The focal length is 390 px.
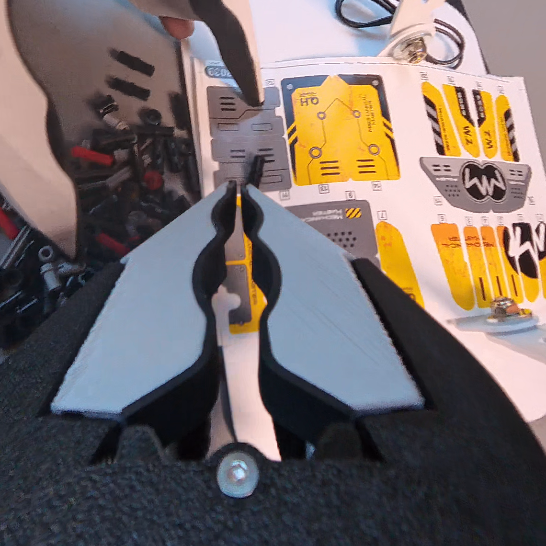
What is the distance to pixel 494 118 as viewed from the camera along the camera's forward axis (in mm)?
212

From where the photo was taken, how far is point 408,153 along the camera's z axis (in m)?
0.184

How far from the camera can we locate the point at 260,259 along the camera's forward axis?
0.343 feet

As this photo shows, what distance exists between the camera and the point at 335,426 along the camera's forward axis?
0.065m

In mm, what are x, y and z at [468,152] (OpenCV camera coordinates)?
(98, -63, 198)

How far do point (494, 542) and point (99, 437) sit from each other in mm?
54

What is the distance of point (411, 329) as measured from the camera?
0.082 meters

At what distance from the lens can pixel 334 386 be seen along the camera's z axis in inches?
2.81

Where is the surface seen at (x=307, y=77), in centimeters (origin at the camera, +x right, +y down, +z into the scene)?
(1.6, -9.5, 17.6)

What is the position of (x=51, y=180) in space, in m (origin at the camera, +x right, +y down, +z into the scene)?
(-0.061, -0.026, 0.099)

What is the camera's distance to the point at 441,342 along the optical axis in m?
0.081

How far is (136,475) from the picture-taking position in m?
0.054

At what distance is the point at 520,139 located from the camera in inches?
8.60
